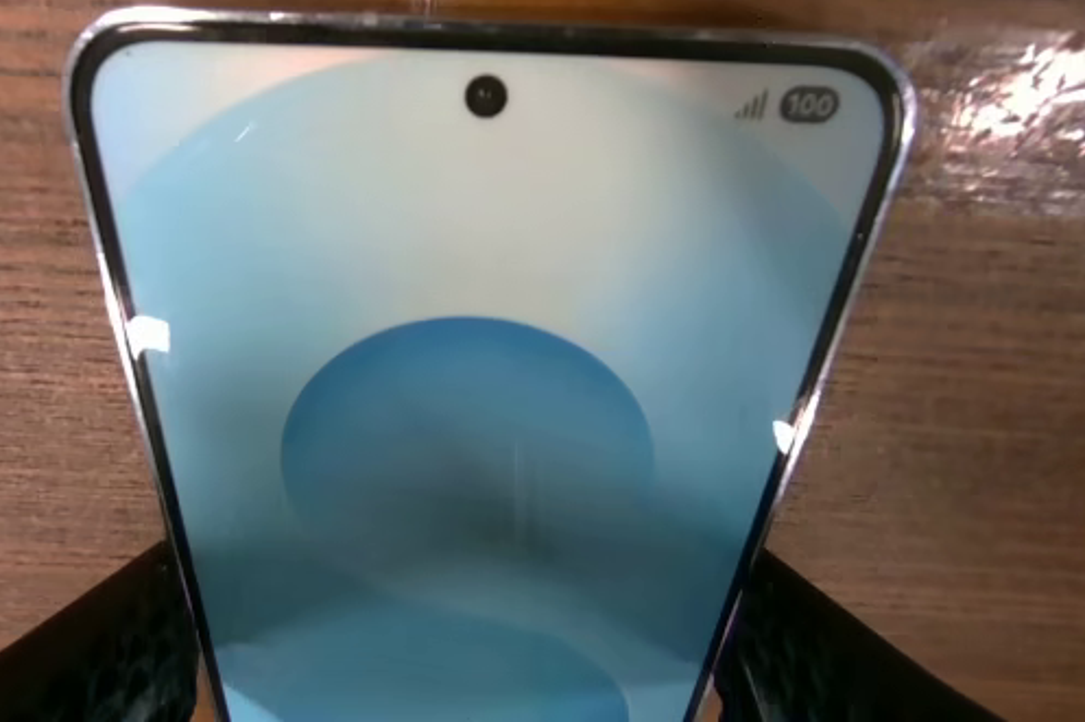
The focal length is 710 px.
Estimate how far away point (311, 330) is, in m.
0.067
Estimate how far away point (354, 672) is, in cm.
9.3
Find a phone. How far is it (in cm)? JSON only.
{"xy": [485, 241], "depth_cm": 6.3}
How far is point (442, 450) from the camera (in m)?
0.075
